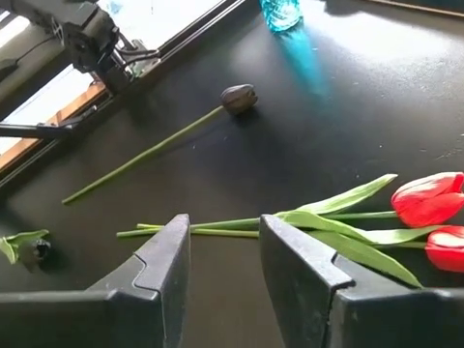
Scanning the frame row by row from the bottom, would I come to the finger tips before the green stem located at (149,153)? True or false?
True.
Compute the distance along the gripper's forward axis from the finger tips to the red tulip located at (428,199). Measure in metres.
About 0.106 metres.
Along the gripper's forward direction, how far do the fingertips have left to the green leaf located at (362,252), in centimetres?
That'd be 10.6 centimetres.
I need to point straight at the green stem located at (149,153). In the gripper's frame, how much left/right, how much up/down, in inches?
Shift 3.5 inches to the left and 3.1 inches down.
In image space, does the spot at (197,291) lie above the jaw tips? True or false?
False.
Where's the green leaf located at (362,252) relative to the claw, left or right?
My answer: right.
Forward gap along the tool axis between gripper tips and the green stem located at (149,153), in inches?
Around 13.7 inches to go.
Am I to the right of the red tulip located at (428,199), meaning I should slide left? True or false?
false
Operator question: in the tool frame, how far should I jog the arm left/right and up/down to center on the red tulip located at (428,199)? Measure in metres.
The sideways and vertical offset from the gripper's axis to the red tulip located at (428,199) is 0.150 metres to the right and 0.039 metres down.
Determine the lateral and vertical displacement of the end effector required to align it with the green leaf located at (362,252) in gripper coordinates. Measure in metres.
Aligning the claw with the green leaf located at (362,252) in the tool frame takes 0.111 metres to the right and 0.084 metres down.
